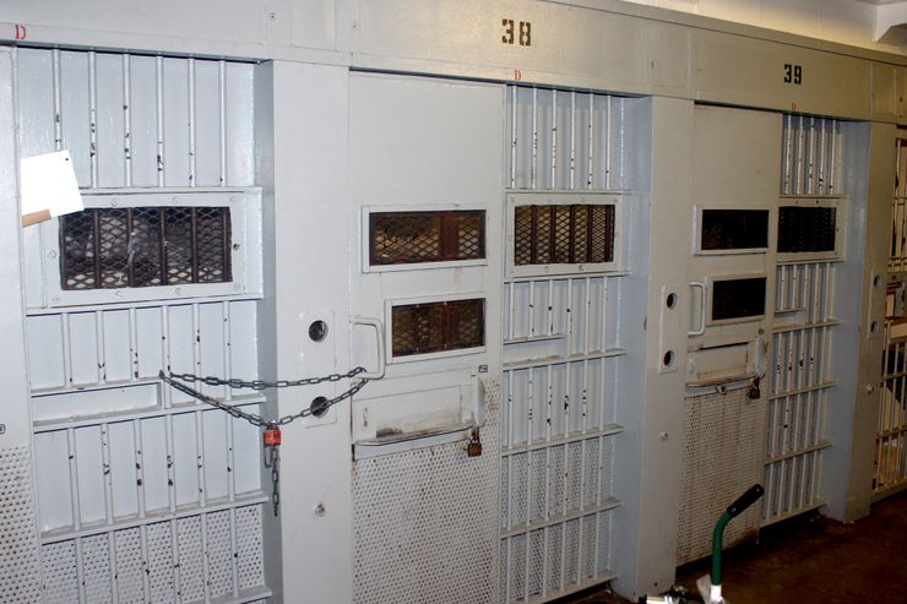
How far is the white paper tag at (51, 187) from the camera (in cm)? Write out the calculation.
Edge pixels: (51, 152), (51, 217)
Actual size ≈ 22.8 cm
Size in the image = 217 − 152 = 65 px
Focal length ≈ 810 px
Distance = focal length × actual size ÷ size in the image = 810 × 22.8 ÷ 65 = 284.1 cm
